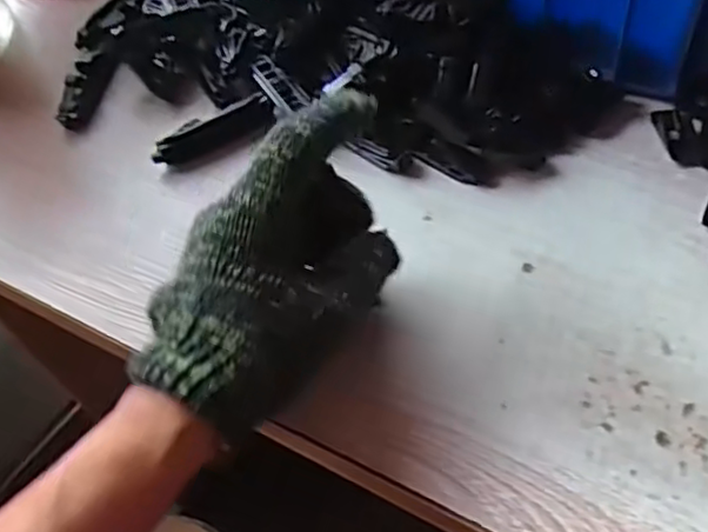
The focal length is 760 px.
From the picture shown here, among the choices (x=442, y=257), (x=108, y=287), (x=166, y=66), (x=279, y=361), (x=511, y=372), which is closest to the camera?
(x=279, y=361)

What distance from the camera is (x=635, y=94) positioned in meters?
0.470

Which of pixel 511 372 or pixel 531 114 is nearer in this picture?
pixel 511 372

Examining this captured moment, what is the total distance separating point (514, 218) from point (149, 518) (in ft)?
0.810

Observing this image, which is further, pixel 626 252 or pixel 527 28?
pixel 527 28

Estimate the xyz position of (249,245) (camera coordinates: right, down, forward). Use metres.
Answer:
(-0.043, -0.008, 0.319)

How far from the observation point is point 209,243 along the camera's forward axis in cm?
32.6

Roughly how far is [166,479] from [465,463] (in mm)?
134

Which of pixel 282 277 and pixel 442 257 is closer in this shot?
pixel 282 277

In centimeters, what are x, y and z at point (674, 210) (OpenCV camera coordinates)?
(18.0, -3.1, 41.6)

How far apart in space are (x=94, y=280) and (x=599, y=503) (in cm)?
31.0

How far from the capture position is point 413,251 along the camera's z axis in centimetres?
41.8

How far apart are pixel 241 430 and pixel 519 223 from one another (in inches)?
7.78

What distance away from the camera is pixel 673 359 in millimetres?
369

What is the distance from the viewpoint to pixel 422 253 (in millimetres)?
417

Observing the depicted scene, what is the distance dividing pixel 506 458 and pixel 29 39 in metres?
0.482

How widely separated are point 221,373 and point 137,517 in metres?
0.067

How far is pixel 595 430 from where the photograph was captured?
0.354 meters

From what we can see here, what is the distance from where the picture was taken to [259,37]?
52.0 cm

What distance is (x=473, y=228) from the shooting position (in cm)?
42.8

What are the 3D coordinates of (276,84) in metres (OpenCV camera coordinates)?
(-0.049, -0.117, 0.497)

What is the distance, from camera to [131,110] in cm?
53.3

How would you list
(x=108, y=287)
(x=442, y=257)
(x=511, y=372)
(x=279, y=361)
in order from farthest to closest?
(x=108, y=287) → (x=442, y=257) → (x=511, y=372) → (x=279, y=361)
